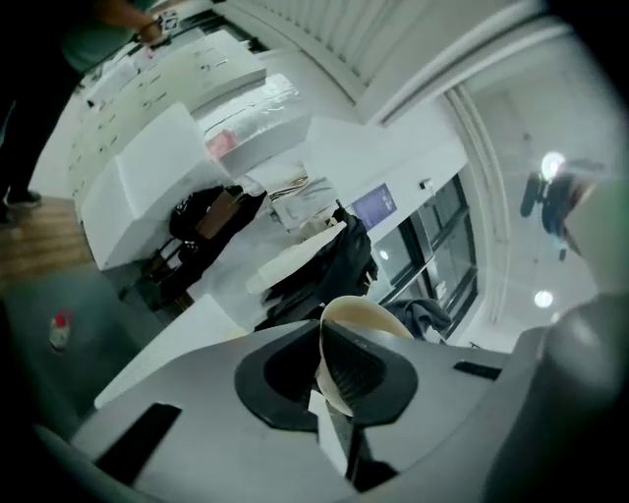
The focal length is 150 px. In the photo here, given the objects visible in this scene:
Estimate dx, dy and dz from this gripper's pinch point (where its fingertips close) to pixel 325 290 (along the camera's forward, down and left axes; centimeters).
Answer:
(68.5, 17.8, -3.8)

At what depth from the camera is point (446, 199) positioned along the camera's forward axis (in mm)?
2282

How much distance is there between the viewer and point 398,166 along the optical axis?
1.352 meters

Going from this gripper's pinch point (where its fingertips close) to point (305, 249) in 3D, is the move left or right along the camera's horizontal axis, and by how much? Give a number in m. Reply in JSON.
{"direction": "left", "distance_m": 0.073}

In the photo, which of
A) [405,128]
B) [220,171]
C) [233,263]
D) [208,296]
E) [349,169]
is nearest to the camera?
[208,296]

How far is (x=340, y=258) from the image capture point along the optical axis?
2.757ft

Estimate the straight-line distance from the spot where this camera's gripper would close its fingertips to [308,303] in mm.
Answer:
807

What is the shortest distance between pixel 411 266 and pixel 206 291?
258.3cm

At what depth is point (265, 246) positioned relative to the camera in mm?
1112

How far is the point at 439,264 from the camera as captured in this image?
7.348 feet

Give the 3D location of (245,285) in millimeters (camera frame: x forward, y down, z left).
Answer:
(1096, 296, 576)

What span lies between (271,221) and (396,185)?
127.4 cm

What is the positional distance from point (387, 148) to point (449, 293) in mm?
3135

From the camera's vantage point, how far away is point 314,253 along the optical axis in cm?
80.4

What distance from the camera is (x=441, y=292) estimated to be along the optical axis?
7.058ft

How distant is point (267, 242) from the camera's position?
1.112 meters

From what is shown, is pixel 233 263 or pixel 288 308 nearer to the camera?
pixel 288 308

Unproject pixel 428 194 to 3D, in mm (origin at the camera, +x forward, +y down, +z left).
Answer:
(1509, -669, -1368)

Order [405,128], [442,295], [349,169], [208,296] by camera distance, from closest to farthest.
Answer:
[208,296] < [349,169] < [405,128] < [442,295]

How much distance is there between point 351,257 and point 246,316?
983 mm

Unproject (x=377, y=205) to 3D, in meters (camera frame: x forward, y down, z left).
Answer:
(1.304, -0.400, -0.566)

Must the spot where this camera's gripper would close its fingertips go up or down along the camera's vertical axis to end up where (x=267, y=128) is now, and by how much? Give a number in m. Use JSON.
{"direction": "up", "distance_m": 0.739}

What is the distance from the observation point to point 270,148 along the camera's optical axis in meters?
0.906

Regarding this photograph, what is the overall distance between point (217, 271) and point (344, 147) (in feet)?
4.935

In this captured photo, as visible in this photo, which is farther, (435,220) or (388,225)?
(435,220)

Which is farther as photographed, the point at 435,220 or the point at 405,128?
the point at 435,220

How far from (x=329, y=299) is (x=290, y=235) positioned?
1.939 ft
